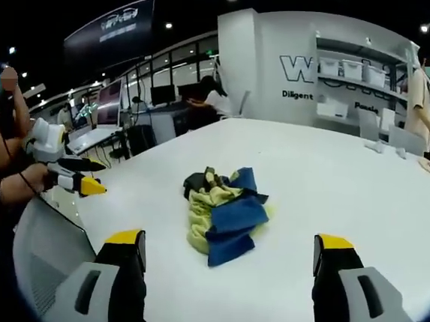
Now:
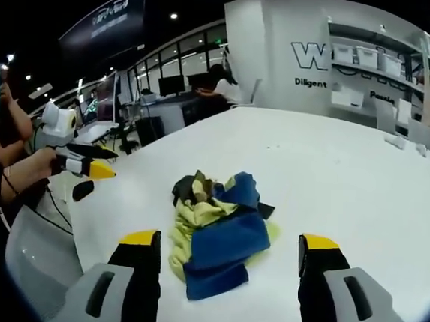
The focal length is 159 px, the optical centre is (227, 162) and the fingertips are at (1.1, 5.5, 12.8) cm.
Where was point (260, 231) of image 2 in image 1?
[261, 210]
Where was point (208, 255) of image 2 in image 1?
[225, 224]
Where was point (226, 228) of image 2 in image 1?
[235, 206]
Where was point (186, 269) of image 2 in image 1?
[208, 235]
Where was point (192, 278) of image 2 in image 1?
[213, 244]
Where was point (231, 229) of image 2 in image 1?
[239, 207]
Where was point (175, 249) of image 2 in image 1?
[193, 226]
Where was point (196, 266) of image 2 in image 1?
[218, 231]
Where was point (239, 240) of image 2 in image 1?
[246, 214]
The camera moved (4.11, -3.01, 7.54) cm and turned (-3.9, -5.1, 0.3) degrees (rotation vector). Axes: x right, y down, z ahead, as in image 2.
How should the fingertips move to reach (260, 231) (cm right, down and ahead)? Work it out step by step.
Same point in image 1: (261, 210)
Lens distortion: too large to triangulate
Depth by eye: about 21.4 cm
Right of the camera: about 5.0 cm
Down from the camera: about 10.3 cm
From the fingertips = (right, down, depth) - fingertips = (5.0, 10.3, 21.4) - (1.1, 5.5, 12.8) = (3.9, 4.8, 8.6) cm
If I closed now, would that point be between the fingertips? no
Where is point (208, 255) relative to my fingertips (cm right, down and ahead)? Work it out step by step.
Same point in image 1: (225, 224)
Lens distortion: too large to triangulate
Depth by eye: about 16.2 cm
Right of the camera: about -2.2 cm
Down from the camera: about 11.0 cm
From the fingertips = (right, down, depth) - fingertips = (-2.2, 11.0, 16.2) - (1.1, 5.5, 12.8) = (-3.3, 5.5, 3.4) cm
If I closed now, would that point be between the fingertips? no
